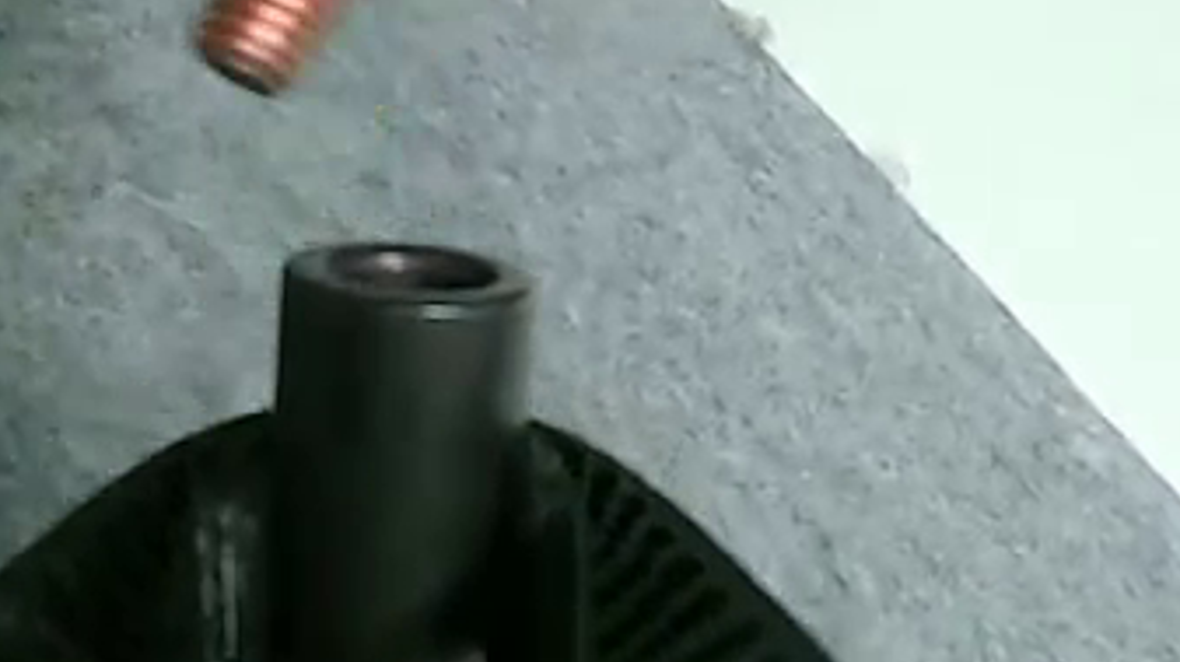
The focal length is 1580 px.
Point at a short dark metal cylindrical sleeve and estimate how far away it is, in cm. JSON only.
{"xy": [404, 352], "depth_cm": 11.3}
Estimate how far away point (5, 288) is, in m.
0.260
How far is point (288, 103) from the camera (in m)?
0.341
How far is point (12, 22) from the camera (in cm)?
30.7
